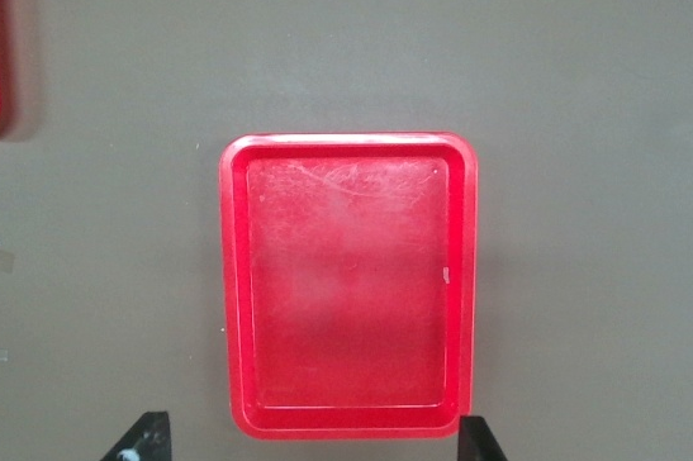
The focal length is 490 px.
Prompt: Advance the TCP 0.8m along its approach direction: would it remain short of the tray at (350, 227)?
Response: no

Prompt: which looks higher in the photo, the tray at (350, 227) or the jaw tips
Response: the tray at (350, 227)

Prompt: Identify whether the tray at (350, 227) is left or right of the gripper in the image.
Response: right

